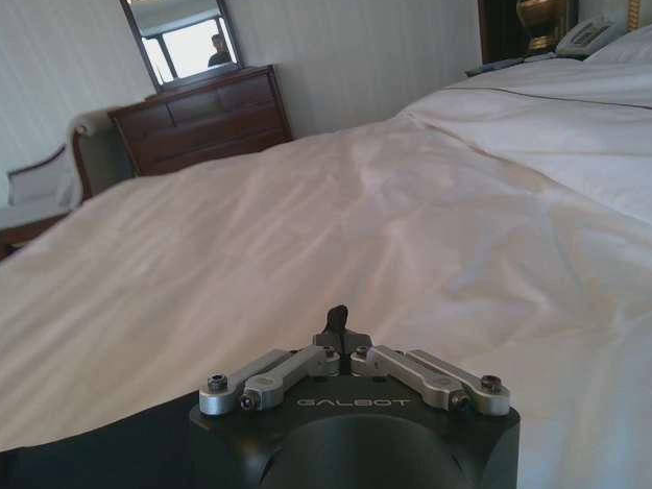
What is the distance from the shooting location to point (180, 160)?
114.14 inches

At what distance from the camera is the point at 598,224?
50.8 cm

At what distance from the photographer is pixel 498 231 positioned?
524mm

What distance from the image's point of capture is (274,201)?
0.848 m

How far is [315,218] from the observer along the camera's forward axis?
2.317 feet

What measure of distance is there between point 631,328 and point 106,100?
11.977 ft

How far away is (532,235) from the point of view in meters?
0.511

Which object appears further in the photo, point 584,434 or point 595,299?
point 595,299

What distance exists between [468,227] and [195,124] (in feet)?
8.676

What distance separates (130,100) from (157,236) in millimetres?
2872

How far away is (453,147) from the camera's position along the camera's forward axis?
861 mm

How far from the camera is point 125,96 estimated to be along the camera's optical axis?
10.375 ft

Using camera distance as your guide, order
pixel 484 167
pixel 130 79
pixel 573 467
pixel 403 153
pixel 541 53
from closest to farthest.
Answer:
1. pixel 573 467
2. pixel 484 167
3. pixel 403 153
4. pixel 541 53
5. pixel 130 79

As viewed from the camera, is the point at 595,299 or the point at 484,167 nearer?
the point at 595,299

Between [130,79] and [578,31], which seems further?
[130,79]

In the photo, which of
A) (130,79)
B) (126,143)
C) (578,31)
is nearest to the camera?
(578,31)

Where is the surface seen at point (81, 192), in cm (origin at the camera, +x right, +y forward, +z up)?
(-162.8, 268.7, 34.9)

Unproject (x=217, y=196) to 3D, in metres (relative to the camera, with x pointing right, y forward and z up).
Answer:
(-0.263, 0.988, 0.116)

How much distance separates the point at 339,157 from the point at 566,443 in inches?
34.75

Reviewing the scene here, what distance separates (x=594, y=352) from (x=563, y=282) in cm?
12.2

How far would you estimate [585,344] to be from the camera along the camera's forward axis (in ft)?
1.051

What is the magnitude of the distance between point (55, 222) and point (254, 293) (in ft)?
4.533

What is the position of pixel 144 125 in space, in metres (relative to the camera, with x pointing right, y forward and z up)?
(-1.252, 2.794, 0.822)
